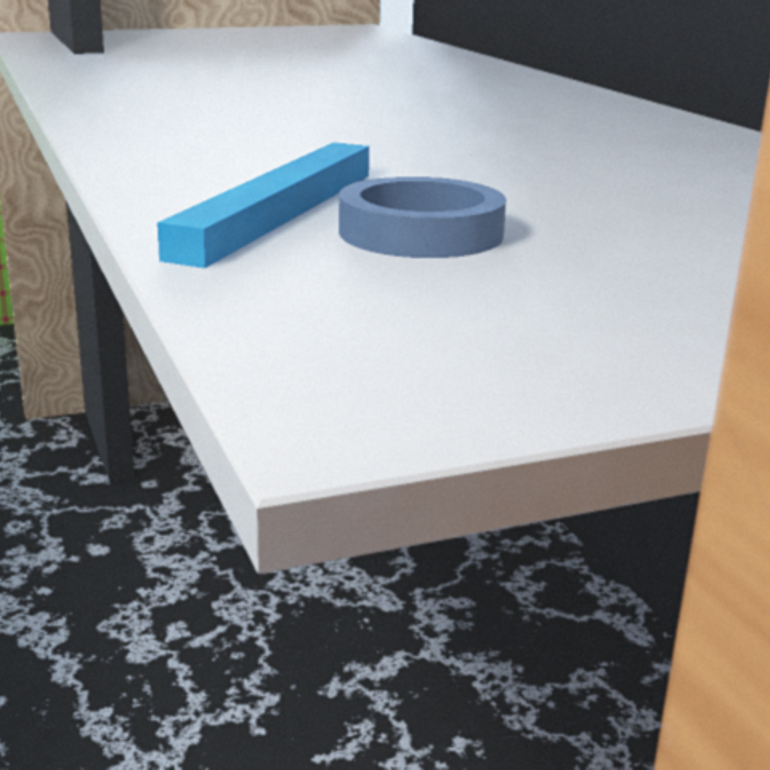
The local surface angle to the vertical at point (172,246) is 0 degrees.
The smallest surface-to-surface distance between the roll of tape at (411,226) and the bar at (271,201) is 35 mm.
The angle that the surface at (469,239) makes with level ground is 90 degrees.
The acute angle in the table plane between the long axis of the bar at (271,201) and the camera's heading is 20 degrees.
